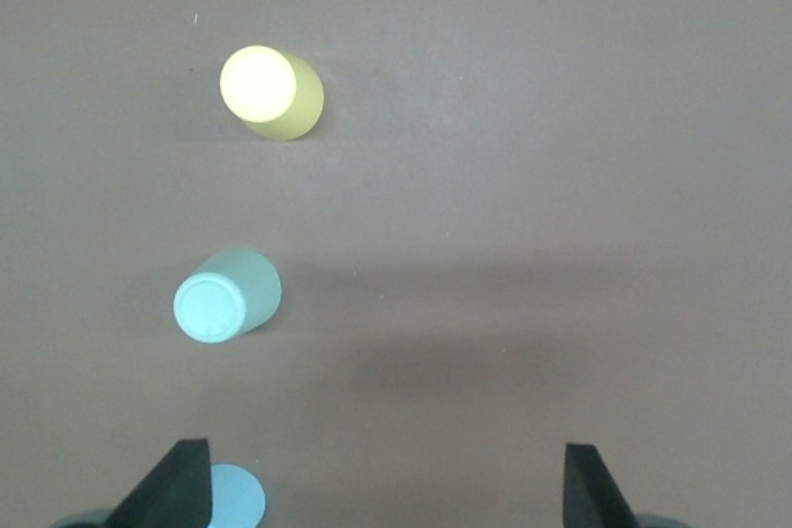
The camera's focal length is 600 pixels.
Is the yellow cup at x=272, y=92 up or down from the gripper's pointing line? Up
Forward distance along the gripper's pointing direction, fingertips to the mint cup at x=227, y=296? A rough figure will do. ~30 centimeters
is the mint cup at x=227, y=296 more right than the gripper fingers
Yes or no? No
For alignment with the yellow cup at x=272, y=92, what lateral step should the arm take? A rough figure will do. Left: 11 centimeters
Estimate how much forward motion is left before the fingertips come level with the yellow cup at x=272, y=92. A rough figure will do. ~30 centimeters
